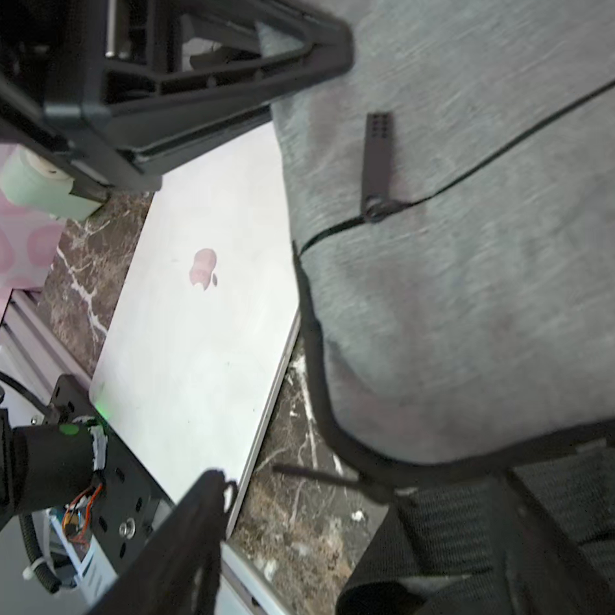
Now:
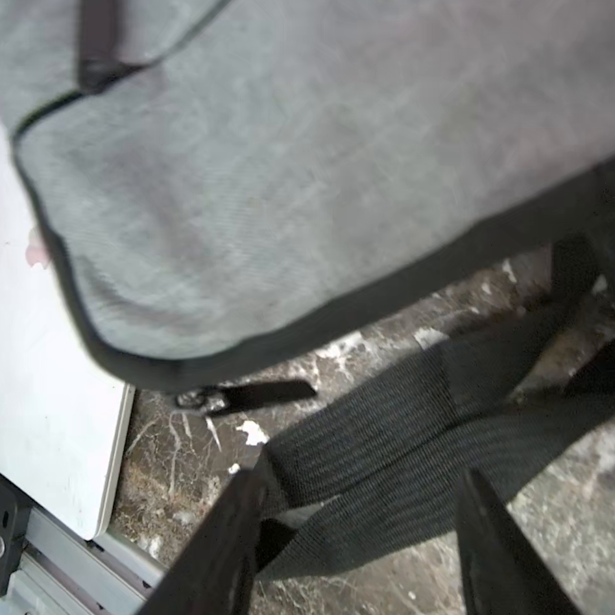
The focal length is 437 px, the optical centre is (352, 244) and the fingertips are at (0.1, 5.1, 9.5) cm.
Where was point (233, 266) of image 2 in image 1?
[459, 381]
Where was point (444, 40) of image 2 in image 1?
out of view
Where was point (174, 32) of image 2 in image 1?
[437, 180]
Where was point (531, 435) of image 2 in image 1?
out of view
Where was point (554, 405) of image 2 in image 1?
out of view
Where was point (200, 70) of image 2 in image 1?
[457, 212]
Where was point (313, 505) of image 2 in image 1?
[442, 578]
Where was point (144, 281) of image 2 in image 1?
[384, 378]
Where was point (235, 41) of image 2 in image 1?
[492, 192]
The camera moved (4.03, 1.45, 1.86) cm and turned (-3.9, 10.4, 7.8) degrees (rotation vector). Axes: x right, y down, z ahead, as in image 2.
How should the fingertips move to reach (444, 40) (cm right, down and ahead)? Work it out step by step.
In image 1: out of view, so can't triangulate
Estimated depth ≈ 8.2 cm
Right of the camera ≈ 1.7 cm
Down from the camera ≈ -3.6 cm
From the fingertips = (right, down, depth) − fingertips = (1.7, -3.6, 8.2) − (0.1, 5.1, 9.5) = (1.6, -8.7, -1.3) cm
Between the fingers? no
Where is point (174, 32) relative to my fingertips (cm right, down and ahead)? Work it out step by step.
In image 1: (437, 180)
Lens distortion: small
With the camera's turn undone = (437, 180) rotated by (3.9, -10.4, -7.8) degrees = (346, 145)
Parallax in x = 346 − 174 = 172 px
Pixels from centre = 346 − 352 = -6 px
Depth = (focal length × move right − pixels from centre × move ahead) ÷ parallax = (437 × 4.03 − (-6) × 1.86) ÷ 172 = (1761.11 − (-11.16)) ÷ 172 = 1772.27 ÷ 172 = 10.3 cm
Right of the camera ≈ -4.2 cm
Down from the camera ≈ -4.7 cm
From the fingertips = (right, down, depth) − fingertips = (-4.2, -4.7, 10.3) − (0.1, 5.1, 9.5) = (-4.3, -9.8, 0.8) cm
Between the fingers? no
